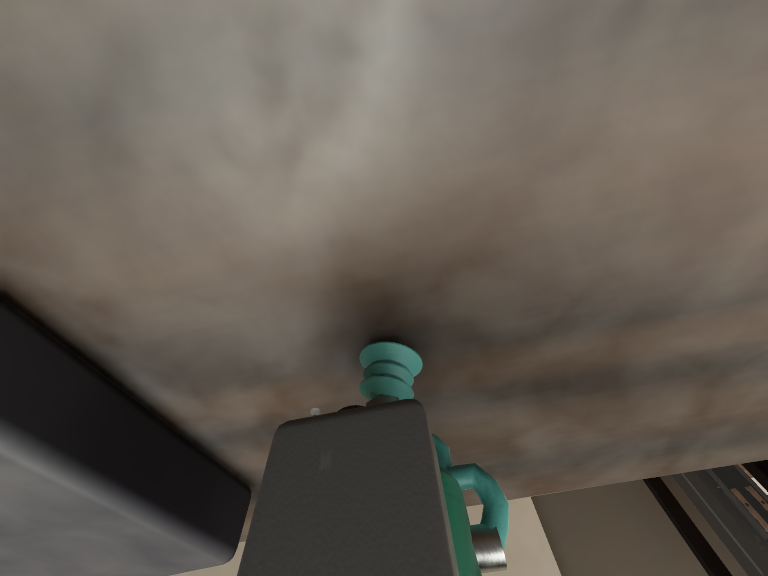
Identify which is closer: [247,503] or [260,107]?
[260,107]

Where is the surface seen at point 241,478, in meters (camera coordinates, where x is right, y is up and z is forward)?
(-0.078, -0.105, 0.174)

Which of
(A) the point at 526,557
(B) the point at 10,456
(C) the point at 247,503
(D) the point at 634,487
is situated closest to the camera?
(B) the point at 10,456

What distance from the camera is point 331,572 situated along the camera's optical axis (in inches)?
1.70

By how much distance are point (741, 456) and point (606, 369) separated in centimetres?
14.1

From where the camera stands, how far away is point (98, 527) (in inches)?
4.79

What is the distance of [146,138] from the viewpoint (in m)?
0.080

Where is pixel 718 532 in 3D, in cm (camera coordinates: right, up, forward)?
(66.3, -48.4, 62.8)

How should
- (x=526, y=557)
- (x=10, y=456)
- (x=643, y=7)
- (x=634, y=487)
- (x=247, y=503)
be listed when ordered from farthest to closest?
(x=634, y=487), (x=526, y=557), (x=247, y=503), (x=10, y=456), (x=643, y=7)

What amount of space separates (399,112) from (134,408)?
0.148 m

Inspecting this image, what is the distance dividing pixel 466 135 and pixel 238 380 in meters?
0.123

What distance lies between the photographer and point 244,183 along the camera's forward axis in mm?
87

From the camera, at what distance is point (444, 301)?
113 millimetres

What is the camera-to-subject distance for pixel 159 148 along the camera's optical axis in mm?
81

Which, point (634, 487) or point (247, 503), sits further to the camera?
point (634, 487)

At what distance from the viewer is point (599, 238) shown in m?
0.102

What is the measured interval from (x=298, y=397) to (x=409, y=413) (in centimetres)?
9.2

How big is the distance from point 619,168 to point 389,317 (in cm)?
8.3

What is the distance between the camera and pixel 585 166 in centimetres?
8.9

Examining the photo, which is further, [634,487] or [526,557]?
[634,487]

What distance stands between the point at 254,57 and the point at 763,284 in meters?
0.181

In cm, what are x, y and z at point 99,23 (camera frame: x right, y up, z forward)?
(-6.1, 5.6, 6.7)

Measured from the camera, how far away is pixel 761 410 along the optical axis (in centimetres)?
16.2
